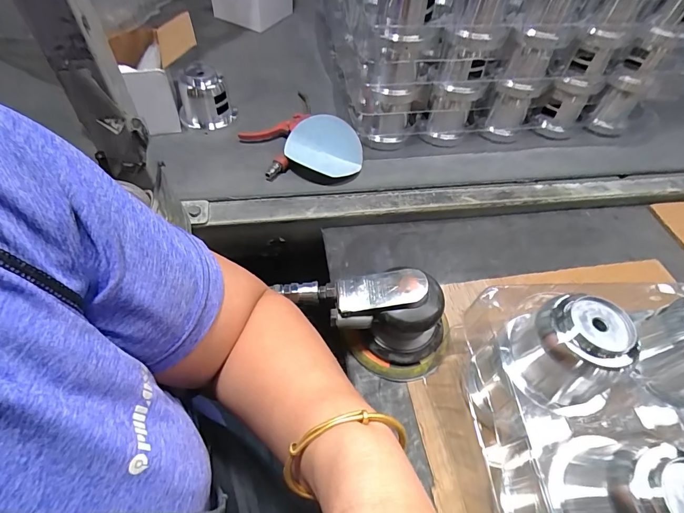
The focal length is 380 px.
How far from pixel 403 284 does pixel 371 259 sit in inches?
5.71

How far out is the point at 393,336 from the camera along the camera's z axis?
0.395 metres

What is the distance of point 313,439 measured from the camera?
0.602 feet

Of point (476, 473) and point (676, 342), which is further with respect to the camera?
point (476, 473)

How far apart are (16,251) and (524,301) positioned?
36.4 centimetres

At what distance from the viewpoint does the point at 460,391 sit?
0.395 m

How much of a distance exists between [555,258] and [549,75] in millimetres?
277

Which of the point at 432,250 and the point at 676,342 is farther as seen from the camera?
the point at 432,250

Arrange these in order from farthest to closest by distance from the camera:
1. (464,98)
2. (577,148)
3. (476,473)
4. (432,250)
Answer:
(577,148), (464,98), (432,250), (476,473)

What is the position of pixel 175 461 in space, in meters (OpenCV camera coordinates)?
(-0.083, 0.103, 0.190)

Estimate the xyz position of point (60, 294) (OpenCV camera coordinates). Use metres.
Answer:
(-0.115, 0.015, 0.155)

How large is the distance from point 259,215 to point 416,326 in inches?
10.32

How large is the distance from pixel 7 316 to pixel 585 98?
750 millimetres

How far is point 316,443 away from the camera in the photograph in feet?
0.591

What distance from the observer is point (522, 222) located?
55.1 cm

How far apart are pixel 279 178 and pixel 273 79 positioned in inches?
12.73

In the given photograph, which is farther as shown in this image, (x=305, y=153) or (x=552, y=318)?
(x=305, y=153)

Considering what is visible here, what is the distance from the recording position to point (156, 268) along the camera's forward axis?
0.652 ft

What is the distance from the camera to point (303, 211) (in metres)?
0.517

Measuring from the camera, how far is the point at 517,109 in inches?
24.07

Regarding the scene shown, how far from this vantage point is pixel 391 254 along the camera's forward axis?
509mm

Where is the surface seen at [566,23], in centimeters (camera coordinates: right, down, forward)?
(31.0, -32.2, 52.5)

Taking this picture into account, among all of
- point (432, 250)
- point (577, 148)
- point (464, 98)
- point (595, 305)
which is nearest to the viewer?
point (595, 305)
